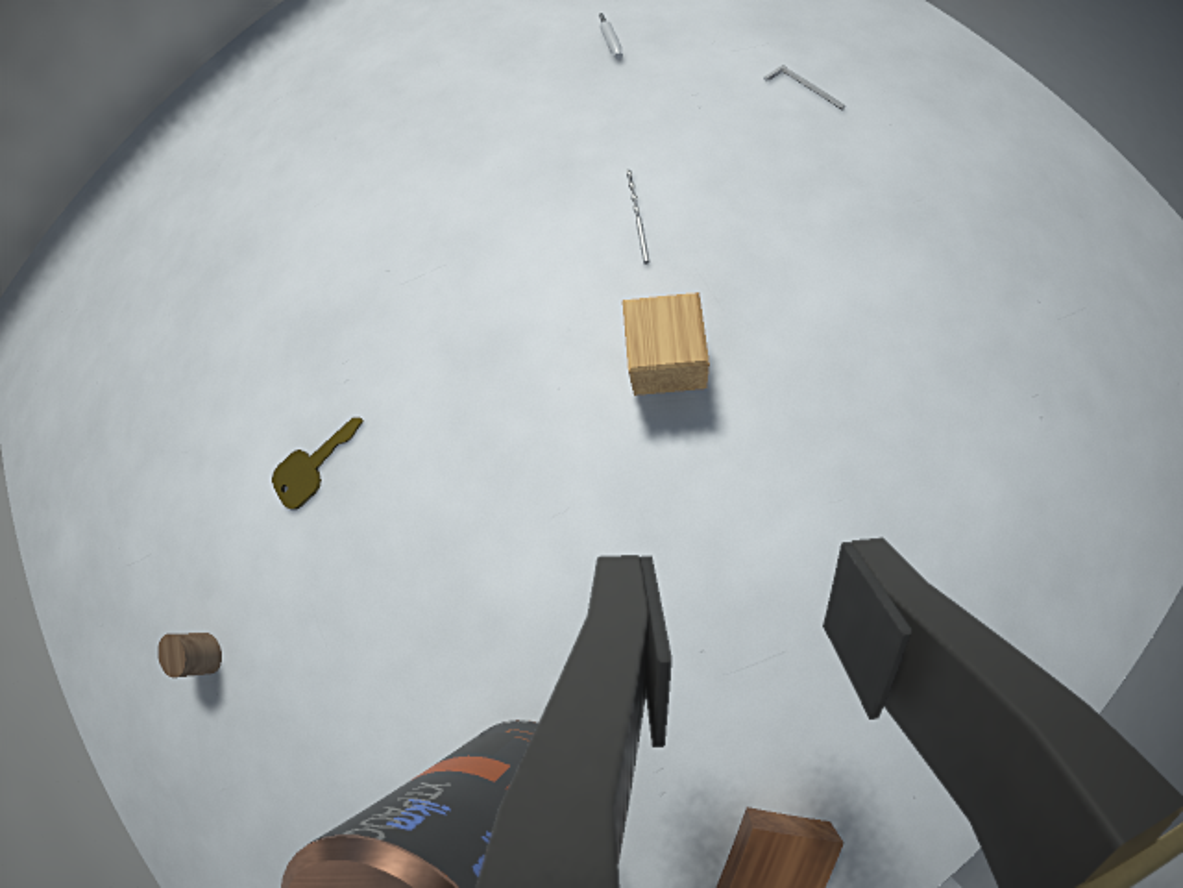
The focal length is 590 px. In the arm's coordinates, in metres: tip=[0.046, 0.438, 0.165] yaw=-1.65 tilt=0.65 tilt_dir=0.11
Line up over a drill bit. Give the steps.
Drill bit: at (638, 221)
Going straight down, the gripper lands at: (711, 589)
Offset right in the image ≈ -0.019 m
Offset up in the image ≈ 0.166 m
Image right, in the arm's axes = (cos(yaw), sin(yaw)) = (cos(-1.65), sin(-1.65)) = (-0.079, -0.997)
Image up, in the arm's axes = (-sin(yaw), cos(yaw)) = (0.997, -0.079)
Move = offset right × image right + offset up × image up = -0.019 × (-0.079, -0.997) + 0.166 × (0.997, -0.079) = (0.167, 0.006) m
New position = tip + move = (0.046, 0.438) + (0.167, 0.006) = (0.213, 0.444) m
Distance to move = √(0.167² + 0.006²) = 0.167 m
Lined up before the move (within 0.02 m)? 0.167 ≥ 0.02, so no
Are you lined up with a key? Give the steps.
Key: at (305, 468)
Going straight down, the gripper lands at: (711, 589)
Offset right in the image ≈ -0.181 m
Offset up in the image ≈ 0.058 m
Image right, in the arm's axes = (cos(yaw), sin(yaw)) = (cos(-1.65), sin(-1.65)) = (-0.079, -0.997)
Image up, in the arm's axes = (-sin(yaw), cos(yaw)) = (0.997, -0.079)
Move = offset right × image right + offset up × image up = -0.181 × (-0.079, -0.997) + 0.058 × (0.997, -0.079) = (0.072, 0.176) m
New position = tip + move = (0.046, 0.438) + (0.072, 0.176) = (0.118, 0.614) m
Distance to move = √(0.072² + 0.176²) = 0.190 m
Lined up (within 0.02 m)? 0.190 ≥ 0.02, so no
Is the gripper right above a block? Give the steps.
Block: at (666, 343)
Going straight down, the gripper lands at: (711, 589)
Offset right in the image ≈ -0.011 m
Offset up in the image ≈ 0.090 m
Image right, in the arm's axes = (cos(yaw), sin(yaw)) = (cos(-1.65), sin(-1.65)) = (-0.079, -0.997)
Image up, in the arm's axes = (-sin(yaw), cos(yaw)) = (0.997, -0.079)
Move = offset right × image right + offset up × image up = -0.011 × (-0.079, -0.997) + 0.090 × (0.997, -0.079) = (0.091, 0.004) m
New position = tip + move = (0.046, 0.438) + (0.091, 0.004) = (0.137, 0.442) m
Distance to move = √(0.091² + 0.004²) = 0.091 m
Lined up (within 0.02 m)? 0.091 ≥ 0.02, so no
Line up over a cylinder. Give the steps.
Cylinder: at (189, 653)
Going straight down, the gripper lands at: (711, 589)
Offset right in the image ≈ -0.237 m
Offset up in the image ≈ -0.034 m
Image right, in the arm's axes = (cos(yaw), sin(yaw)) = (cos(-1.65), sin(-1.65)) = (-0.079, -0.997)
Image up, in the arm's axes = (-sin(yaw), cos(yaw)) = (0.997, -0.079)
Move = offset right × image right + offset up × image up = -0.237 × (-0.079, -0.997) + (-0.034) × (0.997, -0.079) = (-0.015, 0.239) m
New position = tip + move = (0.046, 0.438) + (-0.015, 0.239) = (0.031, 0.677) m
Distance to move = √((-0.015)² + 0.239²) = 0.239 m
Lined up before the move (within 0.02 m)? 0.239 ≥ 0.02, so no
